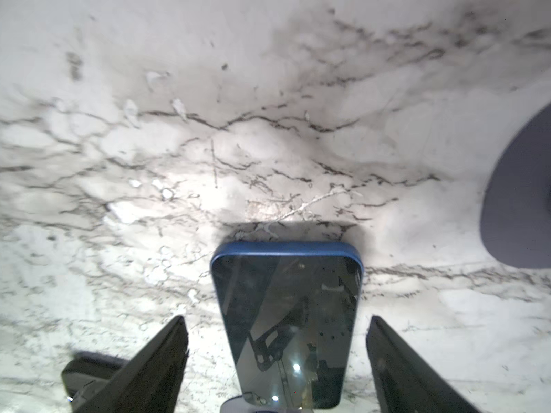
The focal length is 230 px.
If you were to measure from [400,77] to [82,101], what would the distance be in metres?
0.118

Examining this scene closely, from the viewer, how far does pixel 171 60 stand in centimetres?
8.1

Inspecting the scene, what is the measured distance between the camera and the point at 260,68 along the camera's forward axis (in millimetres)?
80

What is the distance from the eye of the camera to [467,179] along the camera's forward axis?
0.094 meters

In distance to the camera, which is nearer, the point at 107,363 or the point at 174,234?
the point at 174,234

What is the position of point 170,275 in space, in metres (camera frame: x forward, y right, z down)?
(0.130, -0.058, 0.036)

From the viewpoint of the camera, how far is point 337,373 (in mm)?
152

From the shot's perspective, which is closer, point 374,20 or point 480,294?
point 374,20

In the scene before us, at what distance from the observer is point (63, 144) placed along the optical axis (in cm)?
9.8

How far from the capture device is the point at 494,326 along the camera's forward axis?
0.440 ft

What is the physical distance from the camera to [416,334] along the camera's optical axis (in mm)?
141

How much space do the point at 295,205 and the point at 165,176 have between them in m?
0.059

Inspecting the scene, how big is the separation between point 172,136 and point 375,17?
8.2cm

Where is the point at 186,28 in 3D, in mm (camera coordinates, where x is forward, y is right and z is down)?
(76, -29, -55)

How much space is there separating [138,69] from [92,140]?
3.6 cm

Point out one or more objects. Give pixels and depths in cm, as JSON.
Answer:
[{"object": "blue-edged phone", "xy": [288, 286], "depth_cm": 11.7}]

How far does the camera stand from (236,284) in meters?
0.118

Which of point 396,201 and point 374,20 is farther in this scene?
point 396,201
